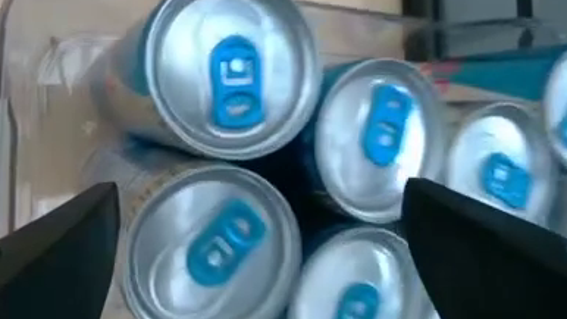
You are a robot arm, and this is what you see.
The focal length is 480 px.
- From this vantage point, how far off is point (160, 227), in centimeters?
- I'd estimate 12.6 cm.
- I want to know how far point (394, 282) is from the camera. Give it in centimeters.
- I'd estimate 15.9 cm.
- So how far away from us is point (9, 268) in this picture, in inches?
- It's 2.4 in away.
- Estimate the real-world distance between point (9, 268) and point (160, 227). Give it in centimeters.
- I'd say 6.5 cm.
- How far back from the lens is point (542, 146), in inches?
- Its depth is about 7.6 in.
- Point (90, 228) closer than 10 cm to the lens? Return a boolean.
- true
